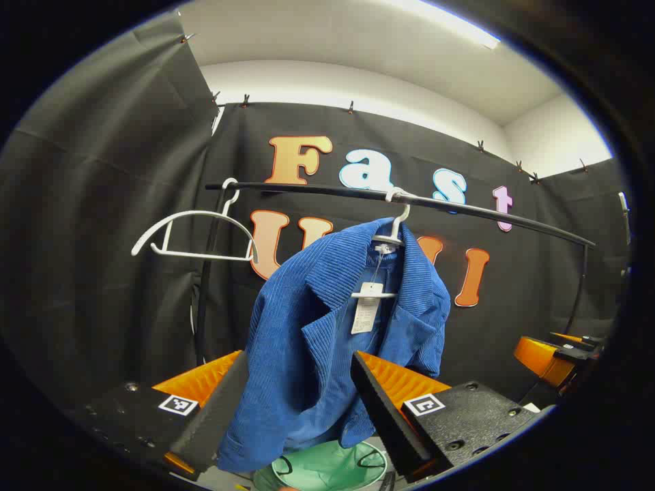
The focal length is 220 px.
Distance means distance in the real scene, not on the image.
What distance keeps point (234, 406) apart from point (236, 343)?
967 millimetres

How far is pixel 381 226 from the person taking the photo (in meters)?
0.312

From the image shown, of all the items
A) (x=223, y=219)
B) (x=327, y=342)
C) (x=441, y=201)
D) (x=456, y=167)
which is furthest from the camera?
(x=456, y=167)

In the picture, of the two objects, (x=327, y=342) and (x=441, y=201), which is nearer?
(x=327, y=342)

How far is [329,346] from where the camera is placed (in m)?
0.213

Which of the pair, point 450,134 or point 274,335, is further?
point 450,134

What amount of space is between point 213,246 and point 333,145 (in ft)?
2.299

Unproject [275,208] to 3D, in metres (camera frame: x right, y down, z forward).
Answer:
(-0.195, -0.162, 0.805)

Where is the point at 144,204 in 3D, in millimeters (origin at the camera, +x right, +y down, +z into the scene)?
(-578, -155, 504)

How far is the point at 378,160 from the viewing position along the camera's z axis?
84.9 centimetres

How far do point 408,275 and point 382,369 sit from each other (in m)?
0.223

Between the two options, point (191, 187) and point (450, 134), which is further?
point (450, 134)

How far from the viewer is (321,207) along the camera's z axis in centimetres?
82.3

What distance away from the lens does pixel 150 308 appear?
56.8 centimetres

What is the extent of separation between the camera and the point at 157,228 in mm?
246

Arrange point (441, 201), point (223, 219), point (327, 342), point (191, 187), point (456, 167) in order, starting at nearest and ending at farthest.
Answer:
point (327, 342), point (441, 201), point (223, 219), point (191, 187), point (456, 167)

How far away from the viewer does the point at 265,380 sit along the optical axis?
7.92 inches

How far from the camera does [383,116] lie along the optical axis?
859 mm

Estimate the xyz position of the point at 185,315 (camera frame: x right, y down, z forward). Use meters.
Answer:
(-0.601, 0.344, 0.743)

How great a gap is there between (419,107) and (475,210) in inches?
41.39

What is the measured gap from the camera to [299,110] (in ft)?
2.726

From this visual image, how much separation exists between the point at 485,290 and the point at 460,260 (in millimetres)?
243

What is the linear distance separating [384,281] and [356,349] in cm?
13.6
